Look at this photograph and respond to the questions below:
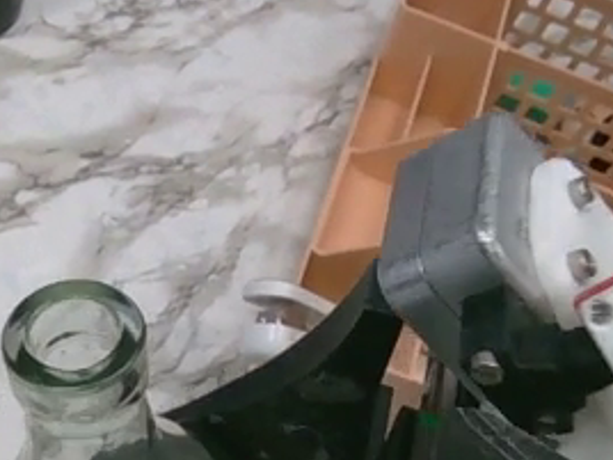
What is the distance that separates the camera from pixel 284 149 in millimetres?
652

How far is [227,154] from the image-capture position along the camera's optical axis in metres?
0.64

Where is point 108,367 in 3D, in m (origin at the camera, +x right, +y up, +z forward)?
(-0.041, -0.029, 0.201)

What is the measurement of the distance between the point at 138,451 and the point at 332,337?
0.06 meters

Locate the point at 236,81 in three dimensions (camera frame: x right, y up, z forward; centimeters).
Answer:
(-4.9, 9.8, 67.2)

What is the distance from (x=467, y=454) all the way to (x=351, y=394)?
0.12 metres

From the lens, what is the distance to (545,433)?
18.0 centimetres

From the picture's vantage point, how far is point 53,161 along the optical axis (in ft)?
1.96

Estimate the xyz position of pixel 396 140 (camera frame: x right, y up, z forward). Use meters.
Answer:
(0.052, 0.052, 0.604)

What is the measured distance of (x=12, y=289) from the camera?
542 mm

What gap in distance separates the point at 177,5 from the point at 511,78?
231 mm

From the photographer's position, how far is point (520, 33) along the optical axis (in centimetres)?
71.1

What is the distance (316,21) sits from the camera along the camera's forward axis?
723mm

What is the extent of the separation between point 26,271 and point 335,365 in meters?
0.35

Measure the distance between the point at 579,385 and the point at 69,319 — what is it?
102 mm

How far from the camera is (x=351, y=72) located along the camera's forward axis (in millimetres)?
705

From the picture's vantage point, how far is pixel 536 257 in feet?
0.56

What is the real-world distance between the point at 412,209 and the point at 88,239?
0.41m
